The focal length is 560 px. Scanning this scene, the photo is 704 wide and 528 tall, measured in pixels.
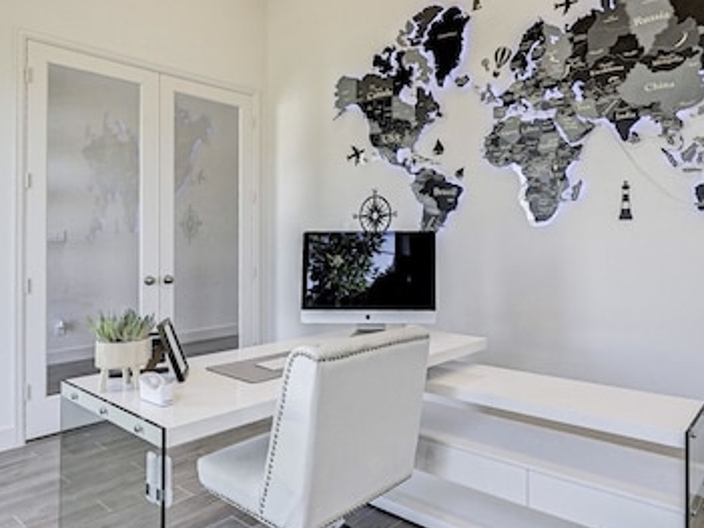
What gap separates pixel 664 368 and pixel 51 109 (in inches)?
147

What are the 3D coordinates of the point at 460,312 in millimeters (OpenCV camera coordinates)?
(676, 283, 3389)

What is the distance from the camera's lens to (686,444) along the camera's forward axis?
1.61 meters

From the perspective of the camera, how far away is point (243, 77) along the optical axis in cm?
445

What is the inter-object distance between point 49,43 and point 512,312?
126 inches

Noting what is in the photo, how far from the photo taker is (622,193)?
8.68ft

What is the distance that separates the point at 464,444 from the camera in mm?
2164

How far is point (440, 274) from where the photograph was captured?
3489 mm

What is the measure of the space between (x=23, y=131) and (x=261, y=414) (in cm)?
263

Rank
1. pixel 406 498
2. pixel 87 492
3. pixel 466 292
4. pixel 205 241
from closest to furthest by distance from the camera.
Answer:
pixel 87 492 → pixel 406 498 → pixel 466 292 → pixel 205 241

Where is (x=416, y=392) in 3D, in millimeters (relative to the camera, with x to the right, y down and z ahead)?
(215, 404, 1814)

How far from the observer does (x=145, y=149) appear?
12.8ft

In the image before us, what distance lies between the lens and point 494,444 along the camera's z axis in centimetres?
215

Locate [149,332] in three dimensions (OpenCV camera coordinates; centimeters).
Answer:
(-66, 21, 192)

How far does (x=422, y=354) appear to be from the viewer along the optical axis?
178 centimetres

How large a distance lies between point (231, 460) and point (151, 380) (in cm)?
41

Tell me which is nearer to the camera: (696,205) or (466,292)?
(696,205)

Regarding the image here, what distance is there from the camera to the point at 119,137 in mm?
3798

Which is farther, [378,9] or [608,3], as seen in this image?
[378,9]

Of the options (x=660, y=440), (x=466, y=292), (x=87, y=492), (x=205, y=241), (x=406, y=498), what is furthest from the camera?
(x=205, y=241)

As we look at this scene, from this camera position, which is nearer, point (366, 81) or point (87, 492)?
point (87, 492)

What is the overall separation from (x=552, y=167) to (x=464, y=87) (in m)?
0.78

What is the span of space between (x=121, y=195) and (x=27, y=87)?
2.74 ft
